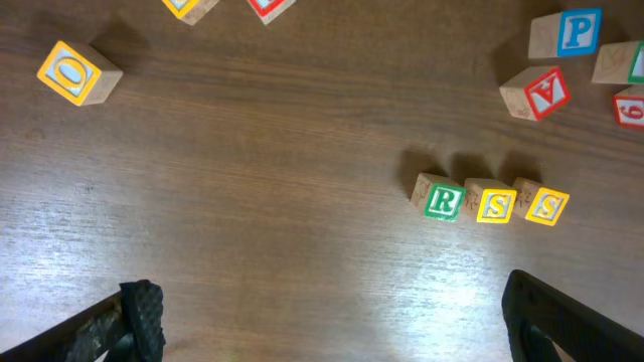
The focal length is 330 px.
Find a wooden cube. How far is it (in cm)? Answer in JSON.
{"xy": [76, 70], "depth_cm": 21.4}
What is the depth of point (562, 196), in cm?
27.5
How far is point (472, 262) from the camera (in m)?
0.325
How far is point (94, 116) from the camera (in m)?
0.252
